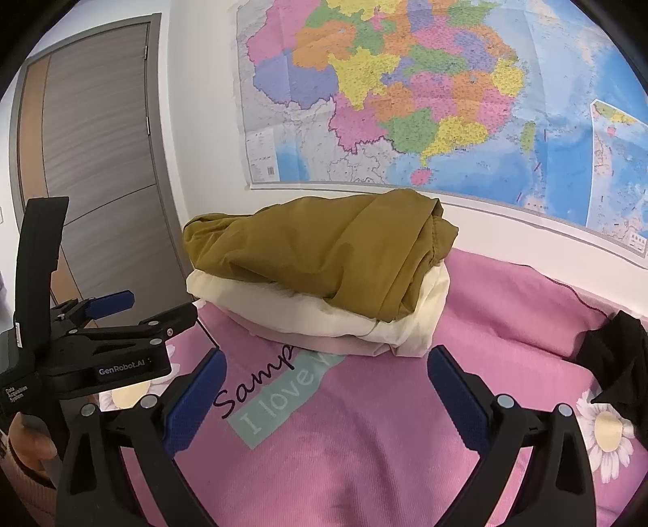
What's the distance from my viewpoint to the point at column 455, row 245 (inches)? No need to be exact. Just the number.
14

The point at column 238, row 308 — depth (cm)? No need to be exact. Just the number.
31

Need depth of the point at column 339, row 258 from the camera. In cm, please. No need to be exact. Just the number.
24

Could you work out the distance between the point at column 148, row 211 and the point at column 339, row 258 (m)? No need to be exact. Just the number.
1.27

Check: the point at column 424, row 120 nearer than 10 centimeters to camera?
No

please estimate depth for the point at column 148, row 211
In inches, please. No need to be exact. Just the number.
41

